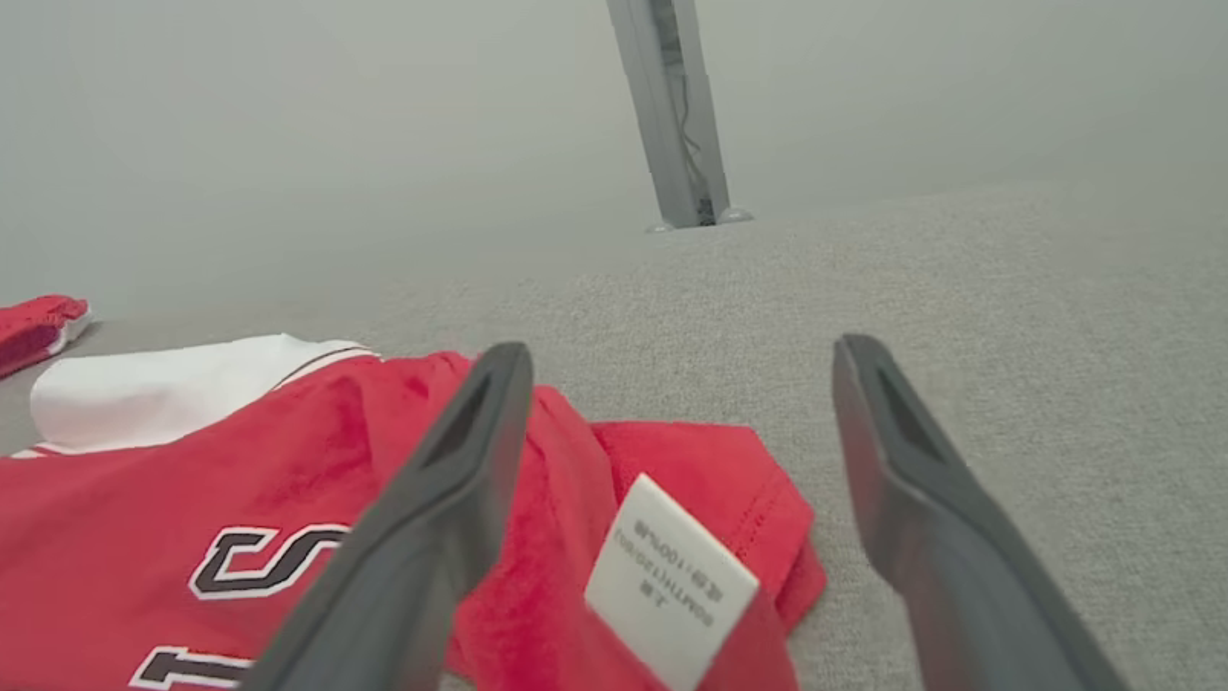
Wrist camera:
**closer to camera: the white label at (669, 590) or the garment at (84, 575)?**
the white label

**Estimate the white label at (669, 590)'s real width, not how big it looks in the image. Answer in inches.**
approximately 1 inch

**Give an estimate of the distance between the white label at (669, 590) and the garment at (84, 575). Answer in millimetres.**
approximately 218 millimetres

